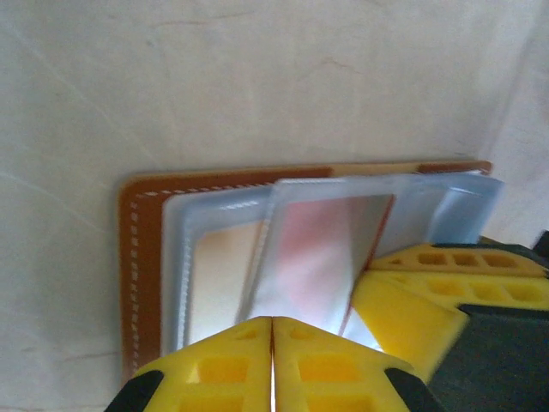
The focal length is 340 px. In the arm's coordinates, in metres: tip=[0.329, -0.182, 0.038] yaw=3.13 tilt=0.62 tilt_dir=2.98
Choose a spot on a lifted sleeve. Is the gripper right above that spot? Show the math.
Lifted sleeve: at (313, 249)
Spot straight below the gripper: (243, 301)
Error right in the image ≈ 0.026 m
Error up in the image ≈ 0.009 m
Image right, in the arm's axes = (cos(yaw), sin(yaw)) = (cos(3.13), sin(3.13)) = (-1.000, 0.012)
Image up, in the arm's axes = (-sin(yaw), cos(yaw)) = (-0.012, -1.000)
Move = error right * image right + error up * image up = 0.026 * (-1.000, 0.012) + 0.009 * (-0.012, -1.000) = (-0.026, -0.009) m
Goal = tip + move = (0.329, -0.182) + (-0.026, -0.009) = (0.303, -0.191) m
Distance to move = sqrt((-0.026)^2 + (-0.009)^2) = 0.028 m
Lined up (within 0.02 m)? 0.028 >= 0.02, so no
